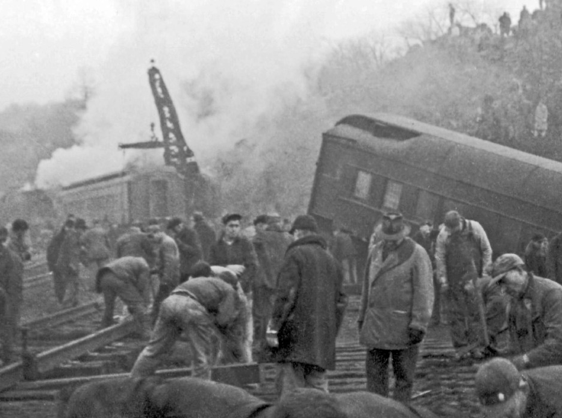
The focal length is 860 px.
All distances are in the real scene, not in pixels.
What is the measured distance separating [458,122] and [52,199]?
52.2ft

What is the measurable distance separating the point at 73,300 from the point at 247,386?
30.0ft

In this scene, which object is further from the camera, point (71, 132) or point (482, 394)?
point (71, 132)

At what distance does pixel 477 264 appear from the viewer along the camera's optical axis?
9931 millimetres

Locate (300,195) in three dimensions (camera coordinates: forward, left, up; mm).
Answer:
(29891, -688, 469)

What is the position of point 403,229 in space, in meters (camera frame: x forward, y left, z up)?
(6.75, -0.96, -0.16)

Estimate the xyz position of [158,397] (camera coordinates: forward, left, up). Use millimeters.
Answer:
(4408, 627, -964)

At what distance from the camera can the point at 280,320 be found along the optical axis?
21.3 ft

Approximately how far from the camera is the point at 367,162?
700 inches

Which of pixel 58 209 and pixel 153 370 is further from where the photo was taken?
pixel 58 209

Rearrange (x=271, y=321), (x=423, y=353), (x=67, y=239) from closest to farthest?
(x=271, y=321) < (x=423, y=353) < (x=67, y=239)

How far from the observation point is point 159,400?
4.40m

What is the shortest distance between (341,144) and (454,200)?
3198mm

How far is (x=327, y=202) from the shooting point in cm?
1882

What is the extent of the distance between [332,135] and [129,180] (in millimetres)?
9685

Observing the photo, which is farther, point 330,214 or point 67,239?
point 330,214

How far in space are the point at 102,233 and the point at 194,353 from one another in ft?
31.8

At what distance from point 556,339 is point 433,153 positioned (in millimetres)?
11629

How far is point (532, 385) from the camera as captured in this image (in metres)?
4.33

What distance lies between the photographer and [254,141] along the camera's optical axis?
104ft

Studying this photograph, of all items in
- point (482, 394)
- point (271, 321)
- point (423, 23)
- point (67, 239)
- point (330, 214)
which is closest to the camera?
point (482, 394)

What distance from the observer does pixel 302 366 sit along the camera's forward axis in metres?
6.59

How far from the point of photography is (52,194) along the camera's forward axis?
29.1 m
